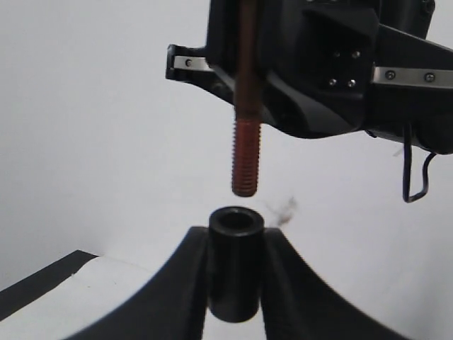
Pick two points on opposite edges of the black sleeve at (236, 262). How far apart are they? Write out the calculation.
Real size ≈ 3.5 cm
Edges: (235, 322), (237, 206)
Size in pixels = √((237 − 235)² + (322 − 206)²) = 116 px
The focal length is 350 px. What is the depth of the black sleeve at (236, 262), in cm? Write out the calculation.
Distance = focal length × real size / size in pixels = 350 × 3.5 / 116 = 10.6 cm
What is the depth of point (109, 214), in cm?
83.6
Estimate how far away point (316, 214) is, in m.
0.679
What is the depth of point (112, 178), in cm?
81.3
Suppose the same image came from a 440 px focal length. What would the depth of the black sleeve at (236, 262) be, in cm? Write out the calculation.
Distance = focal length × real size / size in pixels = 440 × 3.5 / 116 = 13.3 cm
